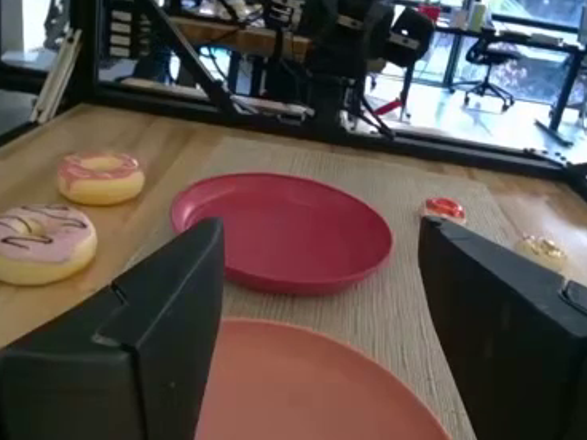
### Which direction and how far sideways to align the fingertips with the yellow donut near column 101, row 177?
(1) right by 18.3cm
(2) left by 18.3cm
2

### how far in front of the tool tip is the yellow donut near column 101, row 177, along the approach
(1) 19.1cm
(2) 64.2cm
(3) 35.1cm
3

